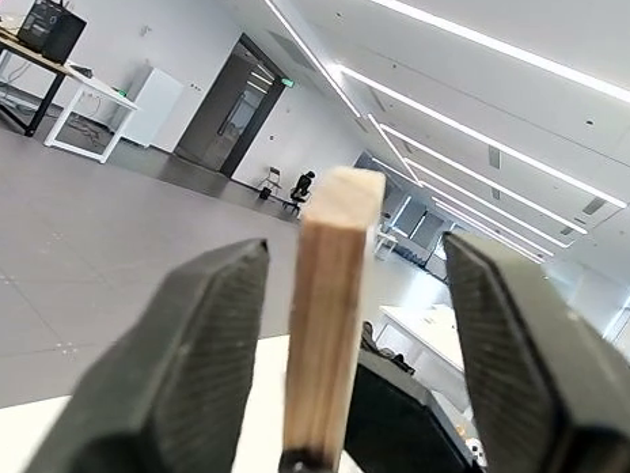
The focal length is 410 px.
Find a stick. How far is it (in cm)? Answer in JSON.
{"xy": [341, 215], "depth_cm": 8.9}
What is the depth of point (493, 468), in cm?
7.3
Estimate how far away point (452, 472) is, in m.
0.155
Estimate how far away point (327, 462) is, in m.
0.105
